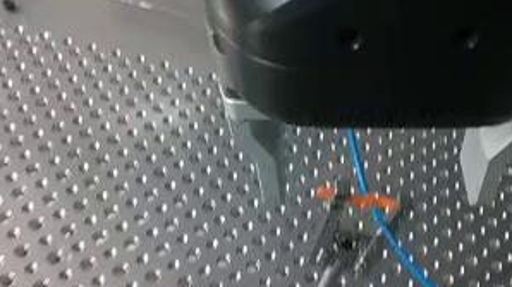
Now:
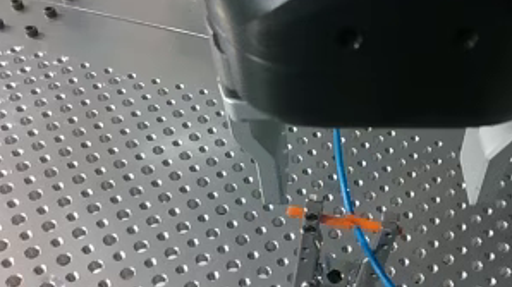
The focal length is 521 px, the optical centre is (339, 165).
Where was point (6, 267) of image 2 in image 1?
[10, 237]
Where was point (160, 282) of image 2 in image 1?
[163, 251]
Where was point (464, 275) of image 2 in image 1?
[436, 242]
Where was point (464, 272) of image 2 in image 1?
[436, 239]
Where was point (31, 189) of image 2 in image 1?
[28, 164]
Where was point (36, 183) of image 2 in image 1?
[33, 157]
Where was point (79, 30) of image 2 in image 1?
[59, 4]
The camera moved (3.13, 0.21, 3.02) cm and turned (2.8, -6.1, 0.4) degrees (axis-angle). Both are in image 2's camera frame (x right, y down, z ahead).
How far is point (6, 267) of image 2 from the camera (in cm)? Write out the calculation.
In image 1: (10, 237)
Lens distortion: small
Without the rotation = (10, 237) rotated by (-2.8, 6.1, -0.4) degrees = (81, 260)
Parallax in x = 81 - 6 = 75 px
Pixels from centre = 81 - 339 = -258 px
Depth = (focal length * move right - pixels from centre * move ahead) / parallax = (521 * 3.13 - (-258) * 3.02) / 75 = (1630.73 - (-779.16)) / 75 = 2409.89 / 75 = 32.1 cm
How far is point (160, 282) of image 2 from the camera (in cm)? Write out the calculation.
In image 1: (163, 251)
Lens distortion: small
Without the rotation = (163, 251) rotated by (-2.8, 6.1, -0.4) degrees = (222, 275)
Parallax in x = 222 - 160 = 62 px
Pixels from centre = 222 - 339 = -117 px
Depth = (focal length * move right - pixels from centre * move ahead) / parallax = (521 * 3.13 - (-117) * 3.02) / 62 = (1630.73 - (-353.34)) / 62 = 1984.07 / 62 = 32.0 cm
